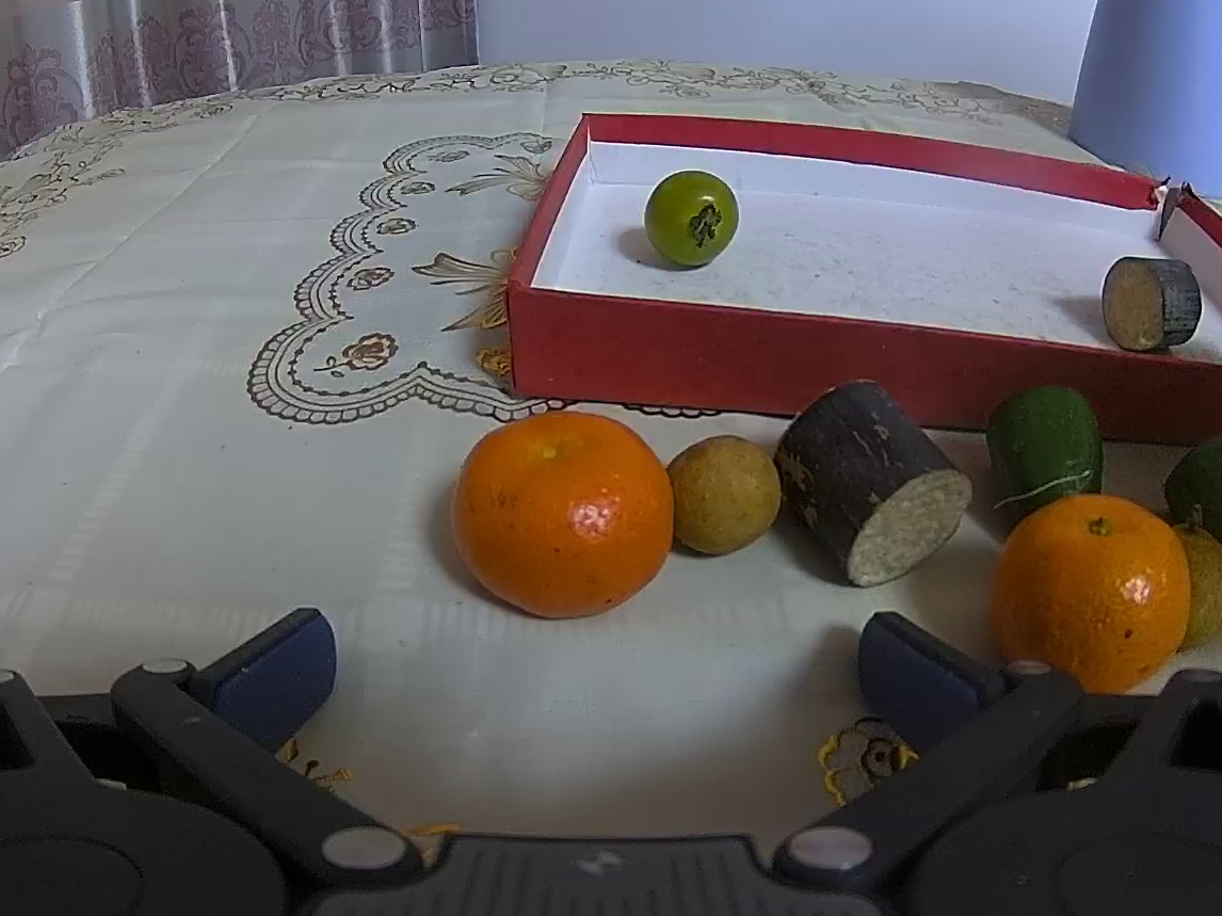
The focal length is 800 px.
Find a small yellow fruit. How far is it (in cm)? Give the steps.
Location: (724, 480)
Edges: (719, 436), (731, 552)
Size in the image = √((731 - 719)² + (552 - 436)²) = 117 px
True size ≈ 2.5 cm
Depth = focal length · true size / size in the image = 800 · 2.5 / 117 = 17.1 cm
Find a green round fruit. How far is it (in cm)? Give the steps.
Location: (694, 211)
Edges: (657, 250), (724, 183)
Size in the image = √((724 - 657)² + (250 - 183)²) = 95 px
True size ≈ 3.4 cm
Depth = focal length · true size / size in the image = 800 · 3.4 / 95 = 28.6 cm
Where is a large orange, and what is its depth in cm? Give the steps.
Location: (564, 504)
Edges: (453, 514), (672, 514)
Size in the image = 672 - 453 = 219 px
True size ≈ 4.3 cm
Depth = focal length · true size / size in the image = 800 · 4.3 / 219 = 15.7 cm
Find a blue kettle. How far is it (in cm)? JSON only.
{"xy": [1168, 85], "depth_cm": 42.9}
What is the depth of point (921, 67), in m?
1.036
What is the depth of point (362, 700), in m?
0.143
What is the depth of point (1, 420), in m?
0.215
